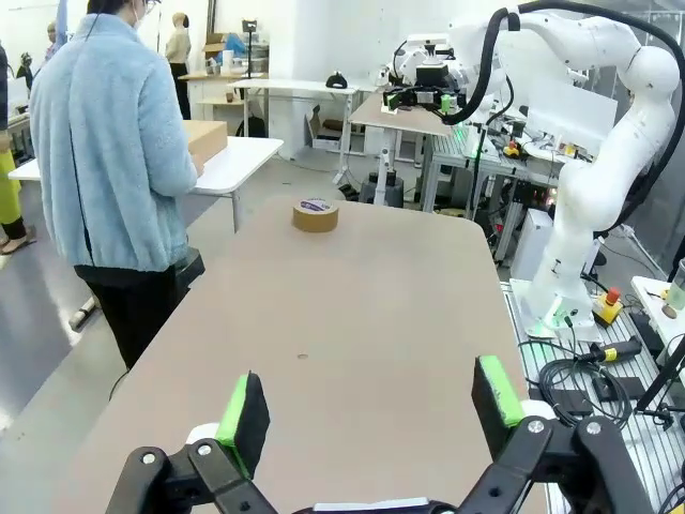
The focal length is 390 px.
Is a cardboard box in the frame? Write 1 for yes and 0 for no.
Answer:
1
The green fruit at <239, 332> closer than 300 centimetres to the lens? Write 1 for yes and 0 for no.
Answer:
Not visible
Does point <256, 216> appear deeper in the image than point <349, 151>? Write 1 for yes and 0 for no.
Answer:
0
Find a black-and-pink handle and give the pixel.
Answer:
No black-and-pink handle in view
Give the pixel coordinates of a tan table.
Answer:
<353, 322>
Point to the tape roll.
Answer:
<316, 214>
